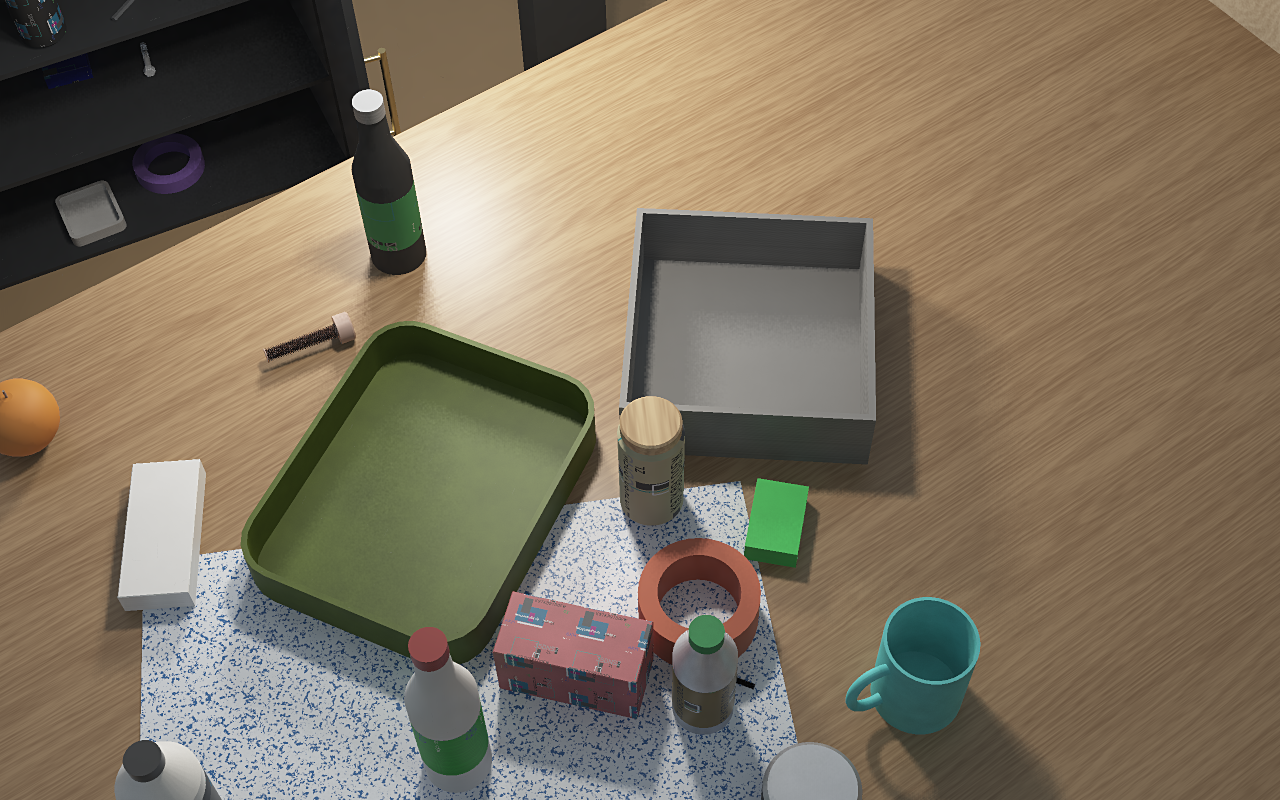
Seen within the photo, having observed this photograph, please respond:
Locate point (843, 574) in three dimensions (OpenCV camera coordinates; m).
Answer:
(0.192, 0.165, 1.563)

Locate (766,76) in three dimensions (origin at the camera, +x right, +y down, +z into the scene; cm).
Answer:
(14.8, -37.8, 193.4)

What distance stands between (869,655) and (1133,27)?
35.45 inches

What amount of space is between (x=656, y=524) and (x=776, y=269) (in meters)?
0.341

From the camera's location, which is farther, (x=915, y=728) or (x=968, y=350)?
(x=968, y=350)

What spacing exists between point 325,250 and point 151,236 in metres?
1.040

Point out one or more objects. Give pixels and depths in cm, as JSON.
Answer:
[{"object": "jar", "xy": [651, 460], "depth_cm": 149.2}, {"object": "bolt", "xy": [320, 336], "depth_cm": 170.2}]

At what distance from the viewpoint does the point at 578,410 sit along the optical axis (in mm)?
1661

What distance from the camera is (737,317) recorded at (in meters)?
1.731

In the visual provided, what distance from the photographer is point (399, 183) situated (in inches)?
65.51

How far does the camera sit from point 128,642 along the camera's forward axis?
1.531m

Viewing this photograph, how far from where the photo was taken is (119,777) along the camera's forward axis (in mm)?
1328

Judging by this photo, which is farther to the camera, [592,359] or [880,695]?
[592,359]

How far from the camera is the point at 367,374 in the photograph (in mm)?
1674

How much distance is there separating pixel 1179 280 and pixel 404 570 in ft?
2.843

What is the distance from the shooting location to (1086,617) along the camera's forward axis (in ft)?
5.035

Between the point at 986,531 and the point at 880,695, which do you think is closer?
the point at 880,695

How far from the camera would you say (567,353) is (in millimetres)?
1711
